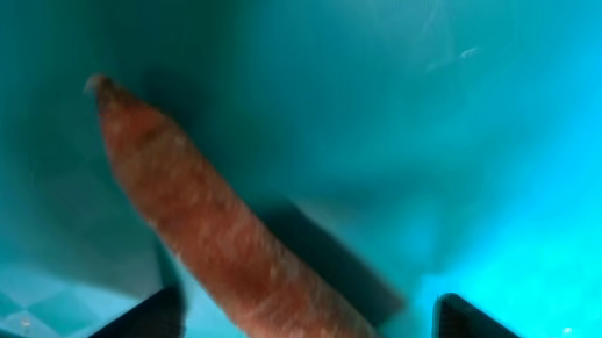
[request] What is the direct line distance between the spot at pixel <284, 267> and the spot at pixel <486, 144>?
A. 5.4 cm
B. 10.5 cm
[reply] A.
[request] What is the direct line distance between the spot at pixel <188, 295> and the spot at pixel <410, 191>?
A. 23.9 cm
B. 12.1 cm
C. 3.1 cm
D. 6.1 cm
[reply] D.
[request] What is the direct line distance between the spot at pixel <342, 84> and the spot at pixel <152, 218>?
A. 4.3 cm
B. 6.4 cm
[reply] A.
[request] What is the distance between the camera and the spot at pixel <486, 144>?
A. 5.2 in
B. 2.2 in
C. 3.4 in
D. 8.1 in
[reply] C.
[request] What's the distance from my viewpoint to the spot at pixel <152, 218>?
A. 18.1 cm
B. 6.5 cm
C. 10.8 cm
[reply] B.
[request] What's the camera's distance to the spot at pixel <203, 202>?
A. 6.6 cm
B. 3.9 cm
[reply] A.
